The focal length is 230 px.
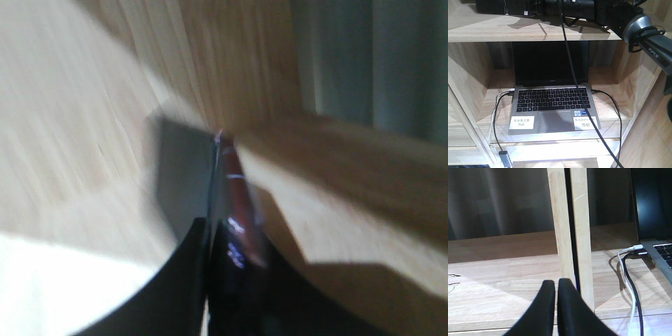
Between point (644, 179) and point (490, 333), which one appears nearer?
point (490, 333)

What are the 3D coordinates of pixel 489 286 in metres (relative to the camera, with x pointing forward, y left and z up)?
(0.419, 0.126, -0.061)

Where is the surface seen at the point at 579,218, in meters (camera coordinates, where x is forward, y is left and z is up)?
(0.273, -0.023, 0.040)

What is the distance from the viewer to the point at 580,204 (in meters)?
0.26

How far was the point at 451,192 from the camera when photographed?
0.62m

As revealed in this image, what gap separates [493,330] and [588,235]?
0.20 metres

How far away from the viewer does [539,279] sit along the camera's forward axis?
0.42 metres

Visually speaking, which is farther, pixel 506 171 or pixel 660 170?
pixel 506 171

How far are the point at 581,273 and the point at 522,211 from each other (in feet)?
1.37

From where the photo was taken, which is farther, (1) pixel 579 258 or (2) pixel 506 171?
(2) pixel 506 171

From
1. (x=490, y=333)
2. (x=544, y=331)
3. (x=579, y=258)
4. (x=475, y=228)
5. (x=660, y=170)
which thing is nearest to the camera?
(x=544, y=331)

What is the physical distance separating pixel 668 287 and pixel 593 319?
1.081 feet

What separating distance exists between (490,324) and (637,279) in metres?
0.24

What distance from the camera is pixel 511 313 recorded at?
13.90 inches

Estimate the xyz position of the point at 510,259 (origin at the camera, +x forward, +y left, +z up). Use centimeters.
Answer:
(49.7, 10.7, -1.6)

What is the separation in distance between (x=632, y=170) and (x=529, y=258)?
0.28m

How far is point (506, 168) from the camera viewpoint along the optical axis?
2.000ft

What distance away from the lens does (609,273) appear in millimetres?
417

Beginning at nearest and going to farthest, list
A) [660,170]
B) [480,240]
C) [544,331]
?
[544,331]
[660,170]
[480,240]

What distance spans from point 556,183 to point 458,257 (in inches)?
14.67

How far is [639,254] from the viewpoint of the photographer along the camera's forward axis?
445 mm

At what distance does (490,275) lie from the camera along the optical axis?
17.73 inches

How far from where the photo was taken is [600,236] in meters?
0.55
